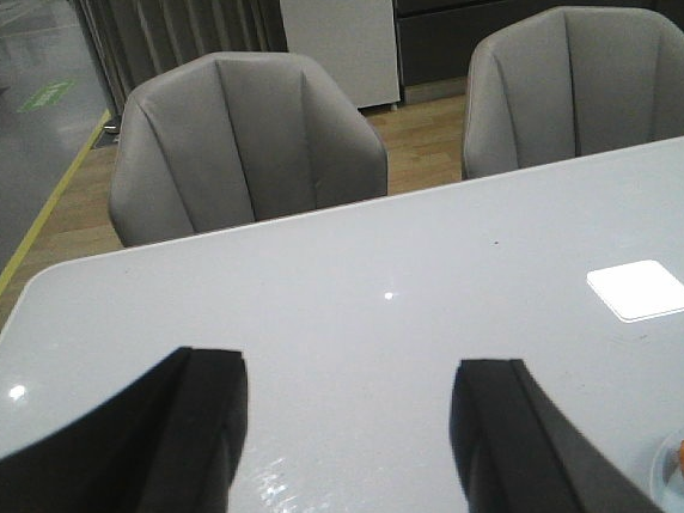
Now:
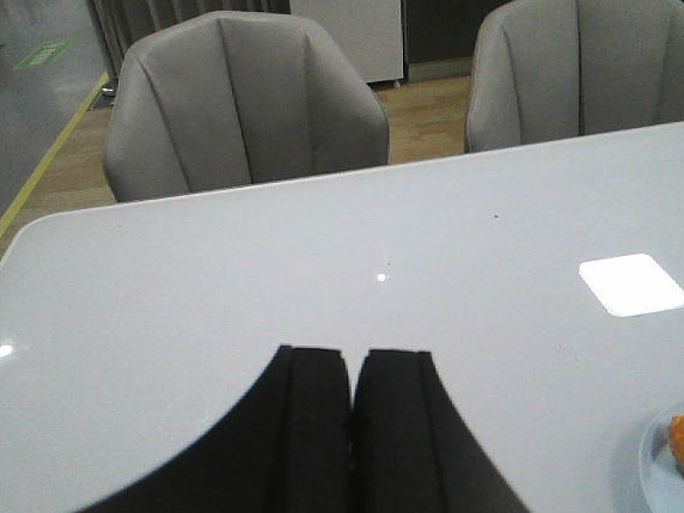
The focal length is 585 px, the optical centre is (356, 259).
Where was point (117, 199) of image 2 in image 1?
[124, 243]
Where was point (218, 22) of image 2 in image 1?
[216, 63]
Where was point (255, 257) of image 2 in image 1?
[261, 295]
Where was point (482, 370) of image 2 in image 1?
hidden
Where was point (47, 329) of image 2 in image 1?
[60, 378]
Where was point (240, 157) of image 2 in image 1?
[243, 194]
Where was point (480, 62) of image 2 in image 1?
[473, 89]
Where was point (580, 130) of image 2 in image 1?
[576, 151]
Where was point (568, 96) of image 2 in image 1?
[562, 117]
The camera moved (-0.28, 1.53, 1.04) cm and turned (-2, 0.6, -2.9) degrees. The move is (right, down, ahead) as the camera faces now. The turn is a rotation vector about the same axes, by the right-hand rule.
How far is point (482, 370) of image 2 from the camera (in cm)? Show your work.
Match in image 1: hidden, so can't triangulate
Estimated depth ≈ 53.0 cm
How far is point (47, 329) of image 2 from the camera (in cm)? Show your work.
Match in image 1: (60, 378)
Lens distortion: small
Without the rotation = (60, 378) rotated by (2, -0.6, 2.9) degrees = (49, 342)
Disparity in y = 342 - 329 = 13 px
Pixels from centre = 342 - 259 = 83 px
Depth = (focal length × move down - pixels from centre × move ahead) / disparity = (585 × 1.53 - 83 × 1.04) / 13 = (895.05 - 86.32) / 13 = 808.73 / 13 = 62.2 cm
